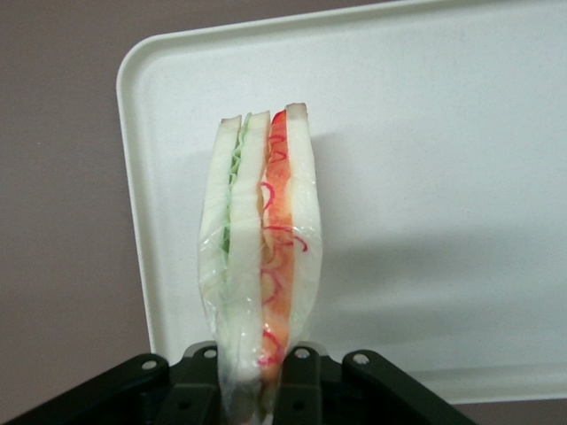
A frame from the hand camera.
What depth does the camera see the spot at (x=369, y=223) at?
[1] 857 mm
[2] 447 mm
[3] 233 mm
[3] 233 mm
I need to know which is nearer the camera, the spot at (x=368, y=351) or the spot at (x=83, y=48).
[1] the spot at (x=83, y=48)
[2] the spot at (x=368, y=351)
[2] the spot at (x=368, y=351)
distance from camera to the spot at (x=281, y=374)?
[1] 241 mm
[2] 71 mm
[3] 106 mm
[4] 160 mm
[3] 106 mm
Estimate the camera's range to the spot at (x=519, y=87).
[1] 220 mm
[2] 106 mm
[1] 220 mm
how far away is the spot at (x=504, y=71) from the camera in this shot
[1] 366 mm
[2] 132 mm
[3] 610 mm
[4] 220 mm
[4] 220 mm
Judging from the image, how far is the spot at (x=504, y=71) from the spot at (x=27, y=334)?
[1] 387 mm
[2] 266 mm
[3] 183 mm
[1] 387 mm
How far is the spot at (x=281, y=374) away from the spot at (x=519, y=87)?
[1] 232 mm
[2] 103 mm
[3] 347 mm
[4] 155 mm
[1] 232 mm
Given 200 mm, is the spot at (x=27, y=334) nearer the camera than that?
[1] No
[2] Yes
[1] No
